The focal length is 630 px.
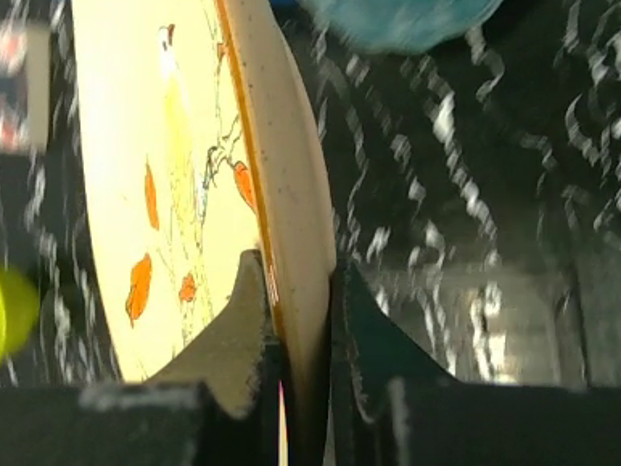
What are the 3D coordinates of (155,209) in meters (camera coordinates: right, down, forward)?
(-0.056, -0.009, 0.226)

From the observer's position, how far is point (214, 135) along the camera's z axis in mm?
170

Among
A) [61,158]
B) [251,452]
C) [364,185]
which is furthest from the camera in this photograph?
[61,158]

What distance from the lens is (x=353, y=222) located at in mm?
474

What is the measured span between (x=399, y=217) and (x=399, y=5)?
148 millimetres

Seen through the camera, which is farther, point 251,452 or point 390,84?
point 390,84

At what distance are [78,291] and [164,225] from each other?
49.7 centimetres

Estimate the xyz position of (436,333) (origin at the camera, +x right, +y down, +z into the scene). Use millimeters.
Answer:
(88, 70, 446)

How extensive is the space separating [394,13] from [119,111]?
255mm

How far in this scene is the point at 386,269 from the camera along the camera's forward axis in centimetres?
46.2

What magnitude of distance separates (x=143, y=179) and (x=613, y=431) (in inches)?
8.29

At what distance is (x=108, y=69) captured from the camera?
0.723ft

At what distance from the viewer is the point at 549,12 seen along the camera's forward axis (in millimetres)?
379

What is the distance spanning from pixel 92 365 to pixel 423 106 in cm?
44.9

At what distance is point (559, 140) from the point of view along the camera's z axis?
38.5 cm

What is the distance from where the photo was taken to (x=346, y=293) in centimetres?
11.6

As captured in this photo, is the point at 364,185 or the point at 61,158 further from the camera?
the point at 61,158

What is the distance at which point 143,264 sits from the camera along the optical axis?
0.241 meters

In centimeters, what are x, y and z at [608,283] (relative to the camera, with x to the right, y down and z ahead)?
(17.9, 3.0, 37.8)

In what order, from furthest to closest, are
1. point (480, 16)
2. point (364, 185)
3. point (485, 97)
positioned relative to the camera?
1. point (364, 185)
2. point (485, 97)
3. point (480, 16)

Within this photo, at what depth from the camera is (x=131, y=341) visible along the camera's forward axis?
9.83 inches

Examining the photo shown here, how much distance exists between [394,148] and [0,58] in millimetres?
474

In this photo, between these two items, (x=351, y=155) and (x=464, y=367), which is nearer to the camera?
(x=464, y=367)
